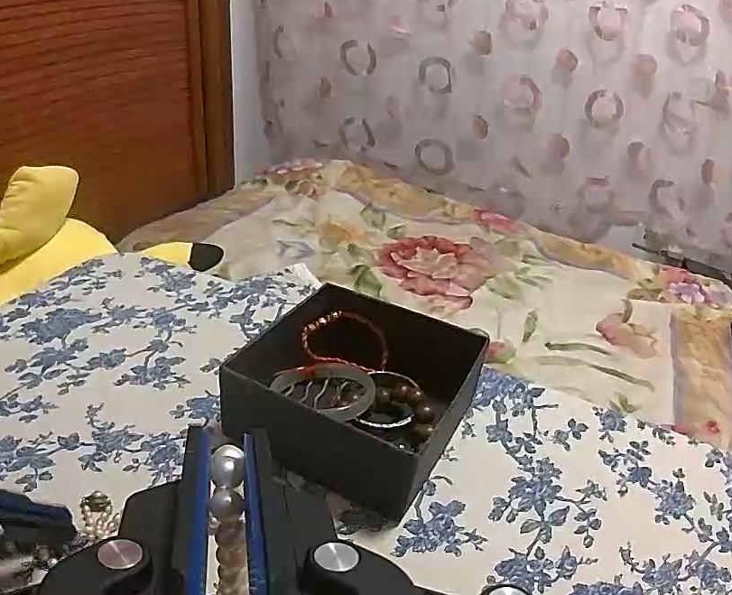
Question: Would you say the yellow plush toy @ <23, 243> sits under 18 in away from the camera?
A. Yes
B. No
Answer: B

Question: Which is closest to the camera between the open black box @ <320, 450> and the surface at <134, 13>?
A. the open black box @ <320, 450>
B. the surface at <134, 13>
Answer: A

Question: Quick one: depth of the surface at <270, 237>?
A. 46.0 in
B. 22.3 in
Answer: A

